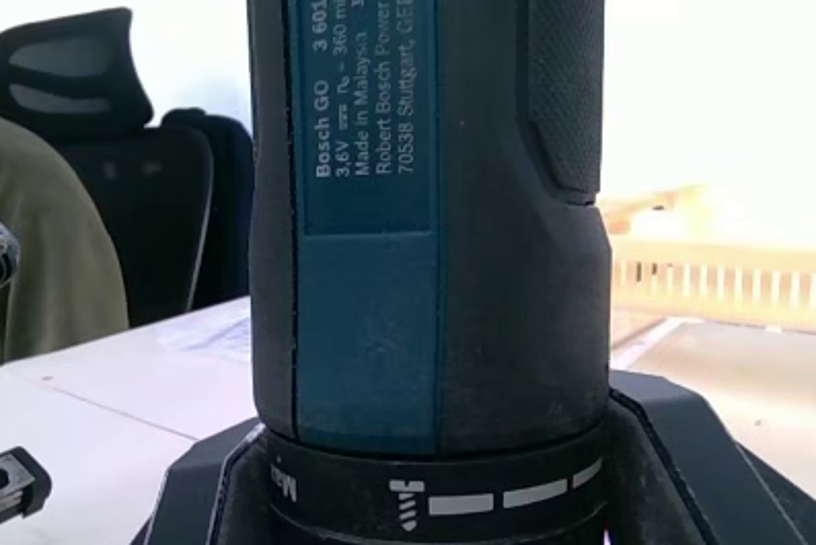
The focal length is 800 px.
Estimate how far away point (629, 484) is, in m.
0.080
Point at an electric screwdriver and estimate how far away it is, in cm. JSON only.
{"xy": [428, 256], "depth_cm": 7.0}
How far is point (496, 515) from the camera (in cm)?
7.5
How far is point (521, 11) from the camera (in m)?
0.068
